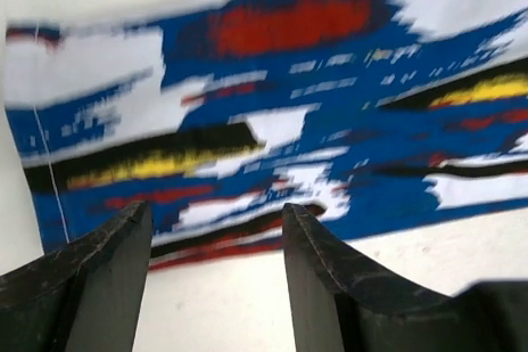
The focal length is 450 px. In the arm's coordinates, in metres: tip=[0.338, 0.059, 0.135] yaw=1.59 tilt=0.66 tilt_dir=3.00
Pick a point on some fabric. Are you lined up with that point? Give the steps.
Fabric: at (420, 86)
Where the gripper would land if lowered vertically: (200, 145)
Gap right in the image: about 0.131 m
Gap up in the image: about 0.033 m
Image right, in the arm's axes = (cos(yaw), sin(yaw)) = (cos(1.59), sin(1.59)) = (-0.019, 1.000)
Image up, in the arm's axes = (-sin(yaw), cos(yaw)) = (-1.000, -0.019)
Move = gap right * image right + gap up * image up = 0.131 * (-0.019, 1.000) + 0.033 * (-1.000, -0.019) = (-0.035, 0.130) m
Goal = tip + move = (0.338, 0.059) + (-0.035, 0.130) = (0.303, 0.189) m
Length of the move = sqrt((-0.035)^2 + 0.130^2) = 0.135 m
Lined up (within 0.02 m)? 0.135 >= 0.02, so no
